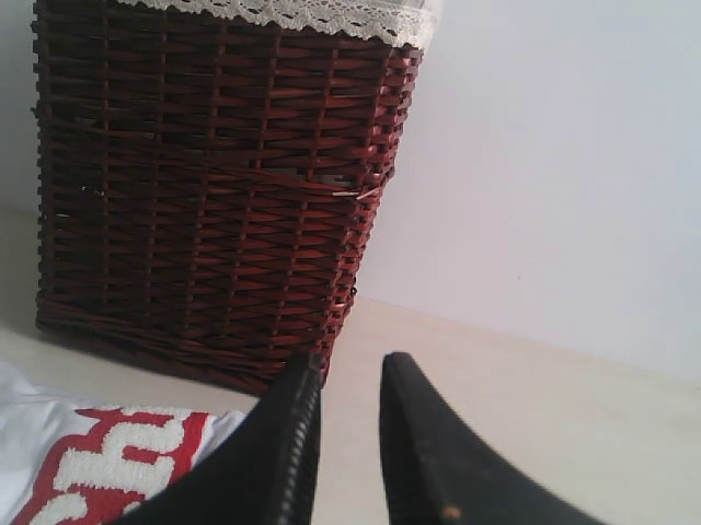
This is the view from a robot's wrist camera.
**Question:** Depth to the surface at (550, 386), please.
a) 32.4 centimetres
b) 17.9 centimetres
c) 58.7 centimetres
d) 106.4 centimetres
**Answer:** c) 58.7 centimetres

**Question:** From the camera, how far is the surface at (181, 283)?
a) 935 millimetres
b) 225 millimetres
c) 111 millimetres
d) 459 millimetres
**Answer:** d) 459 millimetres

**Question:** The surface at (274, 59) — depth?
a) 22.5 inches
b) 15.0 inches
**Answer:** b) 15.0 inches

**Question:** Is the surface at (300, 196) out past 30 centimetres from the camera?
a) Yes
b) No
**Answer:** a) Yes

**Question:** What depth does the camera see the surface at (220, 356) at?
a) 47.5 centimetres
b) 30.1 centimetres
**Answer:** a) 47.5 centimetres

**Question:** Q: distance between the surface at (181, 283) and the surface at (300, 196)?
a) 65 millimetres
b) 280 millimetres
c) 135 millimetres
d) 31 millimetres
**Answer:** c) 135 millimetres

